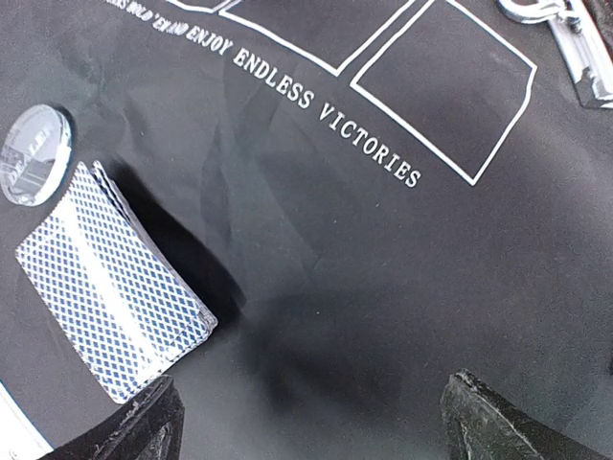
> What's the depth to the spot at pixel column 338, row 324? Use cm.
13.1 centimeters
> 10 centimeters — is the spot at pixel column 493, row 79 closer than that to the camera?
no
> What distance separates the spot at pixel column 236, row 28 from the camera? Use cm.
14.1 centimeters
